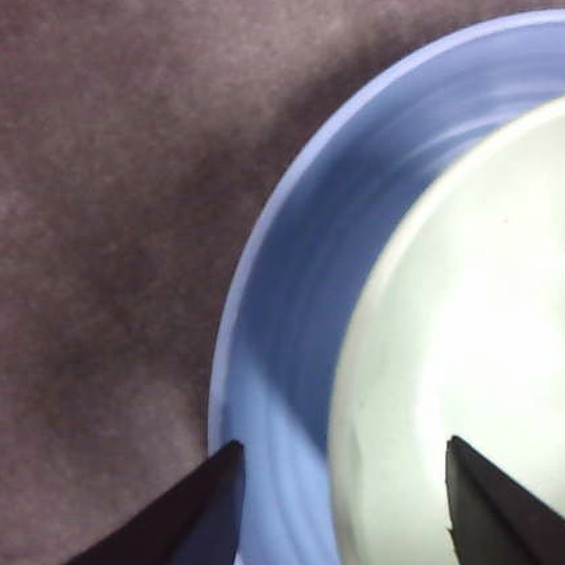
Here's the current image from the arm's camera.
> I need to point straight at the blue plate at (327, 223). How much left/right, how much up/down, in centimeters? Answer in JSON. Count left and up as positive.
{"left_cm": 0.6, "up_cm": 3.9}
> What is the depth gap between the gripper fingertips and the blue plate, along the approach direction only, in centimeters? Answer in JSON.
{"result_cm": 4.1}
